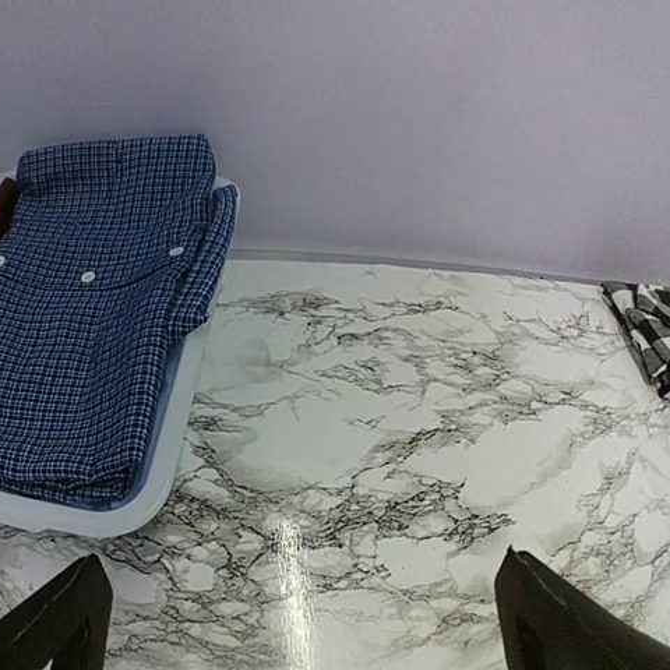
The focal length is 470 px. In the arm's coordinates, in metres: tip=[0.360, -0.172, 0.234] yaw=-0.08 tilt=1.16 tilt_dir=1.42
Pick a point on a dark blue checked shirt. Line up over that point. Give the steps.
Dark blue checked shirt: pixel (73, 321)
Going straight down, the gripper lands at: (251, 655)
Gap right in the picture ≈ -0.155 m
Gap up in the picture ≈ 0.220 m
Picture right, in the arm's axes = (cos(yaw), sin(yaw)) = (cos(-0.08), sin(-0.08)) = (0.997, -0.080)
Picture up, in the arm's axes = (-sin(yaw), cos(yaw)) = (0.080, 0.997)
Move = gap right · picture right + gap up · picture up = -0.155 · (0.997, -0.080) + 0.220 · (0.080, 0.997) = (-0.137, 0.232) m
Goal = tip + move = (0.360, -0.172) + (-0.137, 0.232) = (0.223, 0.060) m
Length of the move = √((-0.137)² + 0.232²) = 0.269 m
Already lined up (within 0.02 m)? 0.269 ≥ 0.02, so no
